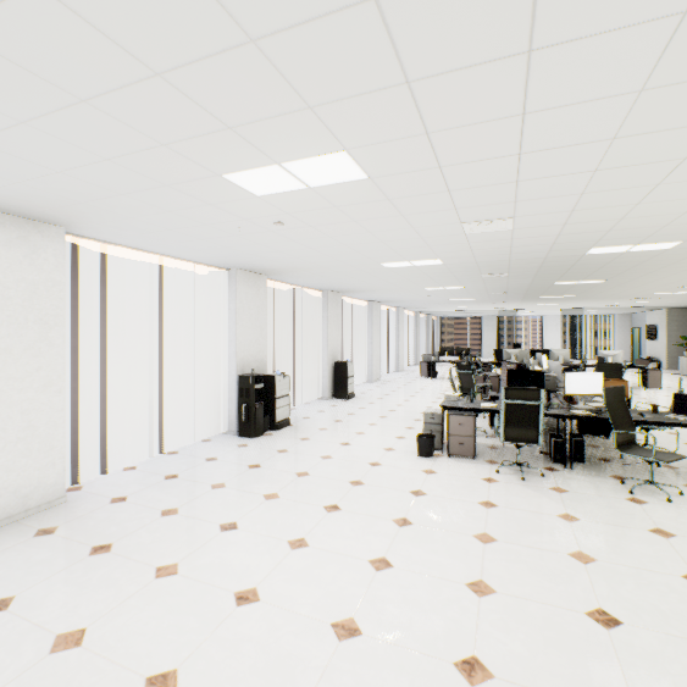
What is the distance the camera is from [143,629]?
2.47 m

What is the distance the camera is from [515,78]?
5.73 feet

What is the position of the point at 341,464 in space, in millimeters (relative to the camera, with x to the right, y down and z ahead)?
(-38, 1689, 5545)

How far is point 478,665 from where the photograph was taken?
226 centimetres

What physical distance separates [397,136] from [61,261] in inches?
153

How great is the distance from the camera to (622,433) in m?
4.87

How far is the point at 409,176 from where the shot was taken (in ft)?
9.34

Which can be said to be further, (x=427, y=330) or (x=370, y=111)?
(x=427, y=330)

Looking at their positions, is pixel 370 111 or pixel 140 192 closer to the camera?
pixel 370 111

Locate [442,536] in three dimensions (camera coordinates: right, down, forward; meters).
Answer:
(0.90, 1.75, 3.64)

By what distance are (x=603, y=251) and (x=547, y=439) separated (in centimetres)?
322

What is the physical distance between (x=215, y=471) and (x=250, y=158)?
412 centimetres

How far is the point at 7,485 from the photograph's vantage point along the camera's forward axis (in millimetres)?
3748

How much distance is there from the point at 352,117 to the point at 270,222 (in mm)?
2141

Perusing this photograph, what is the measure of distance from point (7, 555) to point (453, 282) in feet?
27.9

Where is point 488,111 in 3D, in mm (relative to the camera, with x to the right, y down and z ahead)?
(752, -1205, 2010)

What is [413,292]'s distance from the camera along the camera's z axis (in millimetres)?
11275

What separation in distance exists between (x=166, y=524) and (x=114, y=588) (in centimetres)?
95

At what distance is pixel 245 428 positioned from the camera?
6873mm

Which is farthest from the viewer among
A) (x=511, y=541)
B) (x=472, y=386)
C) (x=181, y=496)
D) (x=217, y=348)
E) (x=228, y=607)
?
(x=472, y=386)

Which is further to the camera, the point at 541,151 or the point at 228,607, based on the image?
the point at 228,607

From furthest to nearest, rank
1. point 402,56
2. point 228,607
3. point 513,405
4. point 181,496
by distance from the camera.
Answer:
point 513,405 → point 181,496 → point 228,607 → point 402,56

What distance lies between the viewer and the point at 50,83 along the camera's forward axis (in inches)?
67.9
